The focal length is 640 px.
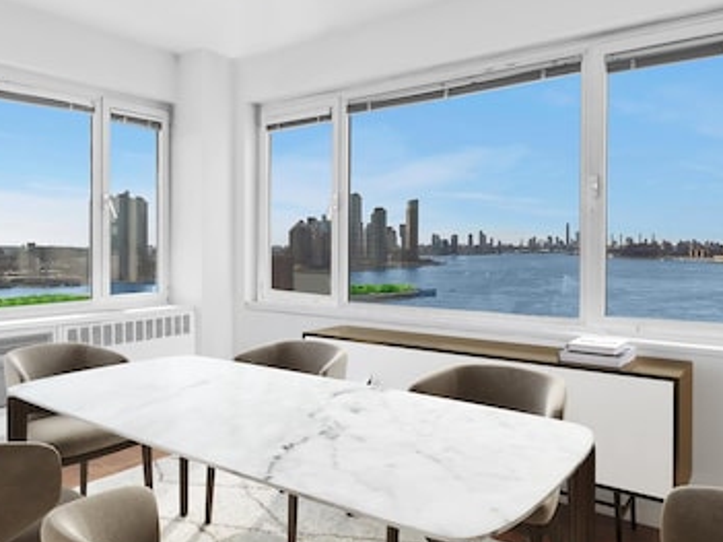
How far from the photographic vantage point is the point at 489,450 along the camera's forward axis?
1.72 m

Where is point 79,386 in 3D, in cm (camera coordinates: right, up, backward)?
(-103, -42, -221)

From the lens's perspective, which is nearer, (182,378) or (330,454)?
(330,454)

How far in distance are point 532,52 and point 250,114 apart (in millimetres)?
2115

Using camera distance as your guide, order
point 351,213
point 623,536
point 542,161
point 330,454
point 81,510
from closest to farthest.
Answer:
point 81,510, point 330,454, point 623,536, point 542,161, point 351,213

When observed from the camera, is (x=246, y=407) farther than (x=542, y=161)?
No

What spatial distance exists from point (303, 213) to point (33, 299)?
1.97 meters

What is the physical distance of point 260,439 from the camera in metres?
1.71

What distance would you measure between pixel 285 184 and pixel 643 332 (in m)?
2.58

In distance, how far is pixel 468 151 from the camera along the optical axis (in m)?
4.01

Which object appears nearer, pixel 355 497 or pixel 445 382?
pixel 355 497

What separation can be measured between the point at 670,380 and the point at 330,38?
9.43 feet

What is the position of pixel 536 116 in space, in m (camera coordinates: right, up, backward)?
(0.96, 0.88, -3.75)

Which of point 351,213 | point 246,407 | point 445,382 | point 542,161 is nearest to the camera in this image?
point 246,407

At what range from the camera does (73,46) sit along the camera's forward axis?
12.6 feet

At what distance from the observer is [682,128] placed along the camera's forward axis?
3339 mm

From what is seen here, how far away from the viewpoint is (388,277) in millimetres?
4338

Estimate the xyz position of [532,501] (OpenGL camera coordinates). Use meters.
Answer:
(0.34, -0.47, -1.40)

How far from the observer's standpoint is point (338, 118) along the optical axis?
4.45 metres

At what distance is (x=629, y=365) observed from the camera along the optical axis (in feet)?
9.92

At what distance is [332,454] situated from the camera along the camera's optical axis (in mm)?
1633

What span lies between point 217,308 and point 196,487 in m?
1.60

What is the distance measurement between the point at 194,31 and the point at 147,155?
1.02m
